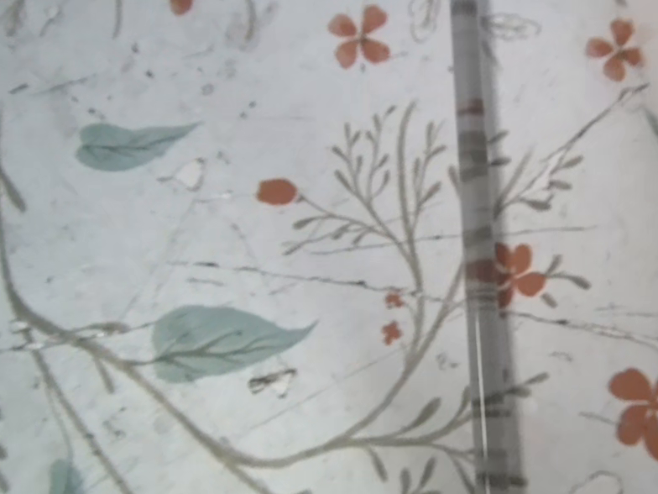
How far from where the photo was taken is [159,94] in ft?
0.448

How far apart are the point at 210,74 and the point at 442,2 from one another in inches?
2.05

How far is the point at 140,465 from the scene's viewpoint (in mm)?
117

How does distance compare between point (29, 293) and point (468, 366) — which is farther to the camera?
point (29, 293)

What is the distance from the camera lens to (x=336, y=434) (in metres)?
0.107

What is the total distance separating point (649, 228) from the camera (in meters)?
0.098

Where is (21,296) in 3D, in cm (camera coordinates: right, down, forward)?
(-6.0, 1.0, 13.4)

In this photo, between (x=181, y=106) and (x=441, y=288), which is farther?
(x=181, y=106)

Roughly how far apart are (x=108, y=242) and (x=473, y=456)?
8.5 centimetres

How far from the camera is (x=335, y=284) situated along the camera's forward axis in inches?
4.49

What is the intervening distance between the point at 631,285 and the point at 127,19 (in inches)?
4.79

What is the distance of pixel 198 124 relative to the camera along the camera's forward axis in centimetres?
13.2

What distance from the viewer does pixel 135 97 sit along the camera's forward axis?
0.454 feet

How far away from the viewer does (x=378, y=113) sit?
12.1 centimetres

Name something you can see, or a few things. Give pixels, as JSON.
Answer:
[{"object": "thin clear rod", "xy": [478, 148]}]

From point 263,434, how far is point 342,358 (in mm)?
20

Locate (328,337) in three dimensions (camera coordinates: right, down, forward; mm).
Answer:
(1, 17, 112)
